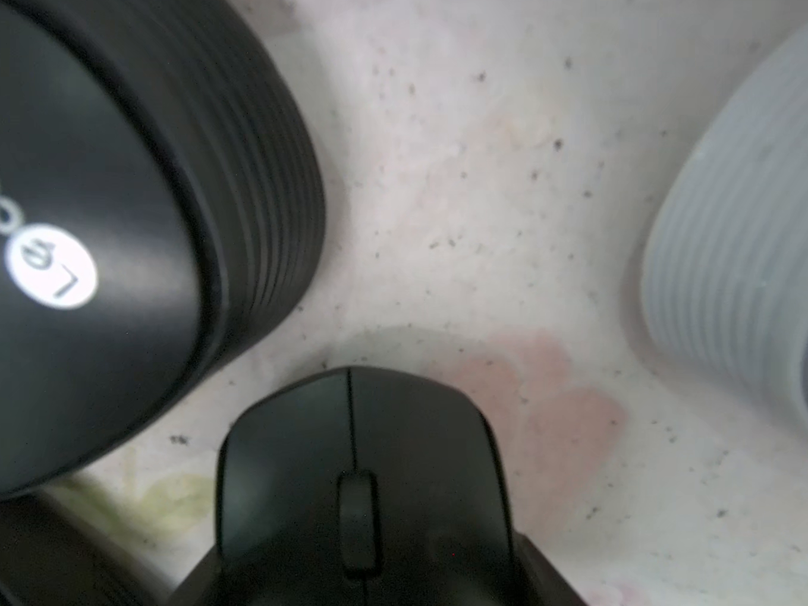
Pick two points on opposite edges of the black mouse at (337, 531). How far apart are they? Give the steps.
Actual size ≈ 5.3 cm
Edge pixels: (216, 531), (511, 531)
Size in pixels = 511 - 216 = 295 px
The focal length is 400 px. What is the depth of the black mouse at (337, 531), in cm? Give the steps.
Depth = focal length · actual size / size in pixels = 400 · 5.3 / 295 = 7.2 cm
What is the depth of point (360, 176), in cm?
7.3
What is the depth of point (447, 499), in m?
0.070
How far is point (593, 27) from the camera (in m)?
0.066
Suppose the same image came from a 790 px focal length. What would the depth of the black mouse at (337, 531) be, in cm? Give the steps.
Depth = focal length · actual size / size in pixels = 790 · 5.3 / 295 = 14.2 cm
